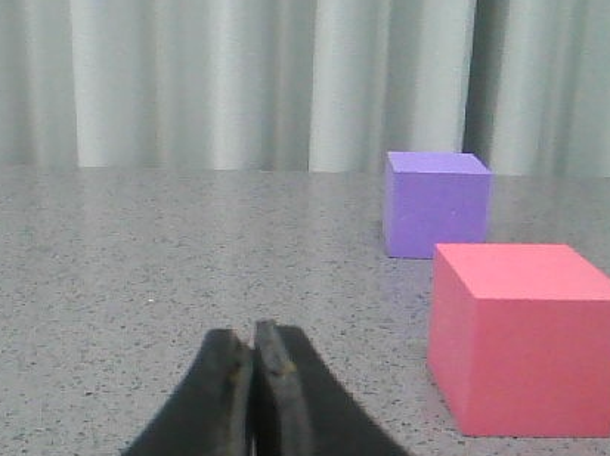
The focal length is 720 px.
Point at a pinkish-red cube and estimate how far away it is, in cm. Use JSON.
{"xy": [530, 323], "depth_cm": 27.8}
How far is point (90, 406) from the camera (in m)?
0.310
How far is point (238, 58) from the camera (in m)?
0.687
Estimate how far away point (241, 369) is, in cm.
10.6
